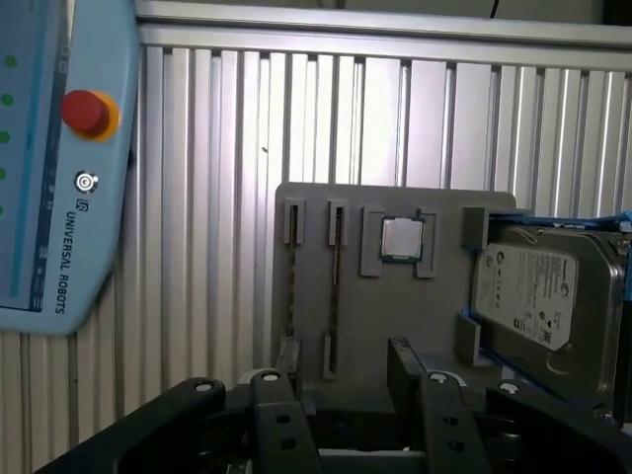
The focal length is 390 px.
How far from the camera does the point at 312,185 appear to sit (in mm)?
324

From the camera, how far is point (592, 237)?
208 millimetres

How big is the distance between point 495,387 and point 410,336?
0.236 metres

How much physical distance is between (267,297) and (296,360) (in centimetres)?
20.8

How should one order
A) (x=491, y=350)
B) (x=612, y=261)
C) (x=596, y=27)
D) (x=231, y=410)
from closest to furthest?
(x=231, y=410) → (x=612, y=261) → (x=491, y=350) → (x=596, y=27)

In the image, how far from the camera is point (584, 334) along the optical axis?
21.0 centimetres

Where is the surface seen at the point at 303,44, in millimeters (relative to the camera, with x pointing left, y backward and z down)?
(11, -322, -163)

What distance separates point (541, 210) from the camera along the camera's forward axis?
0.343m

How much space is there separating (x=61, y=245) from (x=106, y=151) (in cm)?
7.9

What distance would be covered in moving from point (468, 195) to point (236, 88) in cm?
21.6

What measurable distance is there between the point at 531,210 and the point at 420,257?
0.364 feet

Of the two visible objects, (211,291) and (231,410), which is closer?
(231,410)

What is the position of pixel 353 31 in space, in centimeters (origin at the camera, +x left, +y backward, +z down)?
(-3.0, -32.5, -17.7)

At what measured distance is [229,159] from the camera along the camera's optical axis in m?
0.328

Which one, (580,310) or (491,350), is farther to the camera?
(491,350)

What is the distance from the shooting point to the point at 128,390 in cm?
33.8

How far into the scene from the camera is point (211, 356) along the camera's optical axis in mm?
340

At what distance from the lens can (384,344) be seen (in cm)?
33.8

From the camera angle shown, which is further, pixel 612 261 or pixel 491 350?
pixel 491 350

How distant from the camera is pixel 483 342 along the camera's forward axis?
1.025 feet

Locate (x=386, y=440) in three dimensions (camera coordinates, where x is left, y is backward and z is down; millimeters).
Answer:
(-51, -286, 147)

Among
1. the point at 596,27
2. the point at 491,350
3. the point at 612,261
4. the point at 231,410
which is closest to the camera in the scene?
the point at 231,410

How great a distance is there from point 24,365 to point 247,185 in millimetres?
251
